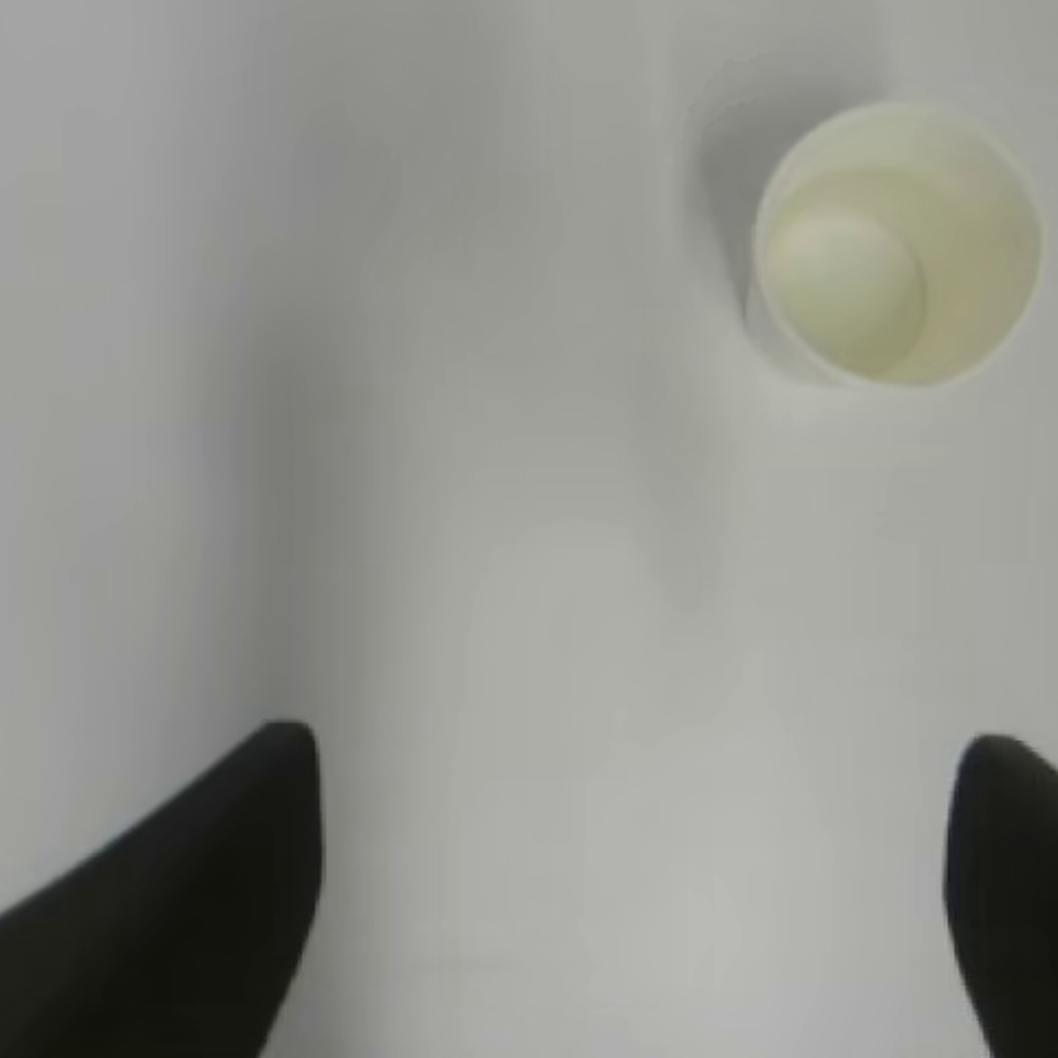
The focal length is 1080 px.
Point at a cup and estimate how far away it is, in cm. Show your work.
Location: (898, 230)
Edge pixels: (893, 104), (893, 384)
Size in pixels = 384 - 104 = 280 px
Physical size ≈ 8.5 cm
Depth = focal length * physical size / size in pixels = 1080 * 8.5 / 280 = 32.8 cm
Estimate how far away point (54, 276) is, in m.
0.358
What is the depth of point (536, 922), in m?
0.351
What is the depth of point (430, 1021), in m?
0.350
